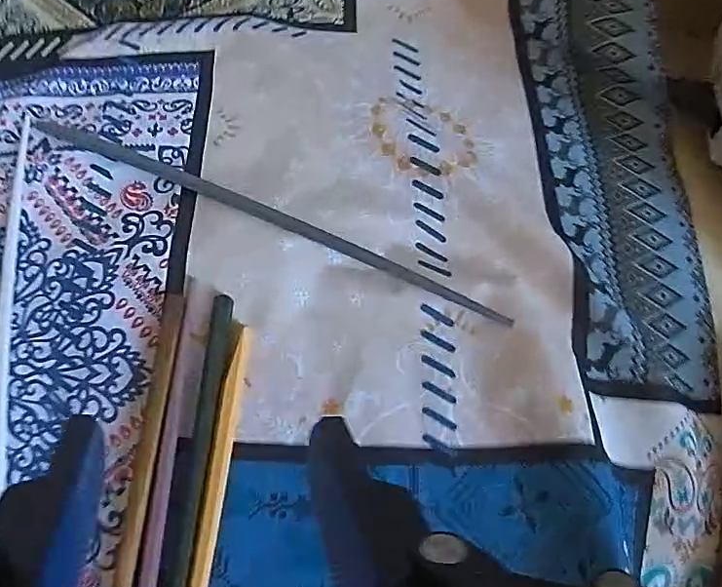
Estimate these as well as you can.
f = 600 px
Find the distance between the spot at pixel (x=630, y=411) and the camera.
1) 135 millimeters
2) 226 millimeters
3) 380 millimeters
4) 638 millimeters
2)
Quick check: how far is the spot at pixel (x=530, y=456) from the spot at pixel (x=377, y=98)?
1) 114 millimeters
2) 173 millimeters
2)
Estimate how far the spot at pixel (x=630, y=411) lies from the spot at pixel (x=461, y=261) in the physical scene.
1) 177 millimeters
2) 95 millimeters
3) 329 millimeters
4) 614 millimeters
2)
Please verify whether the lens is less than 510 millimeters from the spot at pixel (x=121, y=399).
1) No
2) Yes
2)
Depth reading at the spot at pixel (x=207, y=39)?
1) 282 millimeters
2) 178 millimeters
1)
